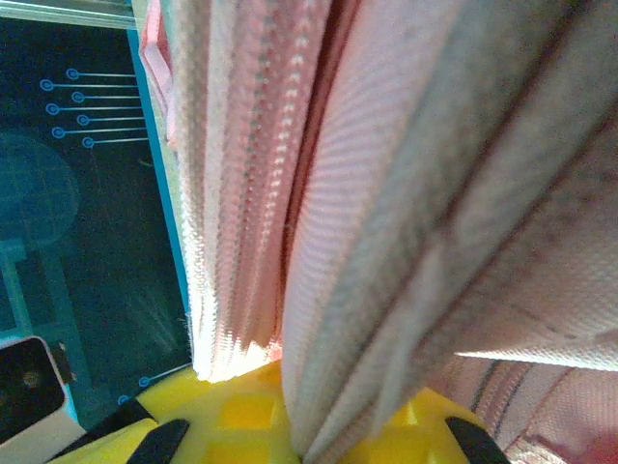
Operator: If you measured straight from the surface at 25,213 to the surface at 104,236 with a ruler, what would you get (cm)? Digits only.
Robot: 11.5
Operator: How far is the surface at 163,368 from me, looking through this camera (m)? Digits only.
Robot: 0.706
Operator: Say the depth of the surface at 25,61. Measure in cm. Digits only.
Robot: 57.0
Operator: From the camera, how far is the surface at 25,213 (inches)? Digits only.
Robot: 22.7
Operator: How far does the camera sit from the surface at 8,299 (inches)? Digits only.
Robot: 22.4
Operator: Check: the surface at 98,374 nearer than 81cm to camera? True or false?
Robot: true
